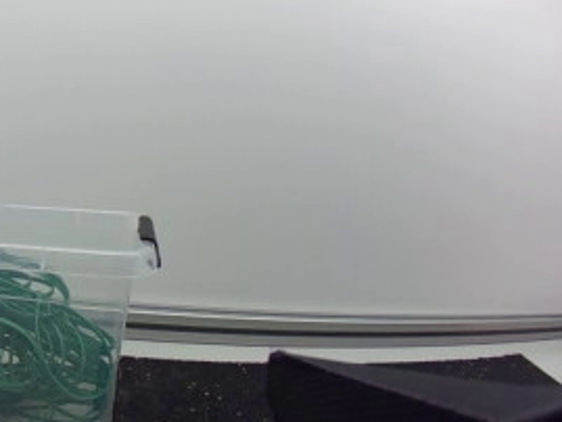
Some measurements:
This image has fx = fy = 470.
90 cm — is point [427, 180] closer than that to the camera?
Yes.
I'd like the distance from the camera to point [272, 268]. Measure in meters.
0.66 m.
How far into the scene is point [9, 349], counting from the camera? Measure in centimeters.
28 cm.
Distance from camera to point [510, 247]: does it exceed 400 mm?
Yes.
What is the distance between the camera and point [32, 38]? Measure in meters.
0.53 m.
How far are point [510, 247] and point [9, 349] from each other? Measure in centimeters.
80 cm.
